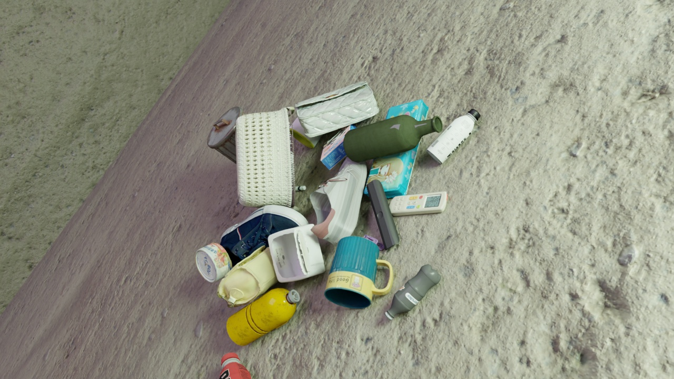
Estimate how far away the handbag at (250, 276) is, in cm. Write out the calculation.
Edge pixels: (217, 295), (271, 256)
True size ≈ 13.9 cm
Apparent size = √((271 - 217)² + (295 - 256)²) = 67 px
Focal length ≈ 480 px
Distance from the camera = focal length · true size / apparent size = 480 · 13.9 / 67 = 99.6 cm
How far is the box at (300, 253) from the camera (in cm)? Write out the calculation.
Edge pixels: (289, 228), (301, 279)
True size ≈ 10.4 cm
Apparent size = √((301 - 289)² + (279 - 228)²) = 52 px
Distance from the camera = focal length · true size / apparent size = 480 · 10.4 / 52 = 96.0 cm
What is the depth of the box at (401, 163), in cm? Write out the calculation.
Edge pixels: (414, 100), (388, 198)
True size ≈ 21.2 cm
Apparent size = √((414 - 388)² + (198 - 100)²) = 101 px
Distance from the camera = focal length · true size / apparent size = 480 · 21.2 / 101 = 100.8 cm
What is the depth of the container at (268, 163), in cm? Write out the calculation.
Edge pixels: (262, 112), (267, 205)
True size ≈ 22.0 cm
Apparent size = √((267 - 262)² + (205 - 112)²) = 93 px
Distance from the camera = focal length · true size / apparent size = 480 · 22.0 / 93 = 113.5 cm
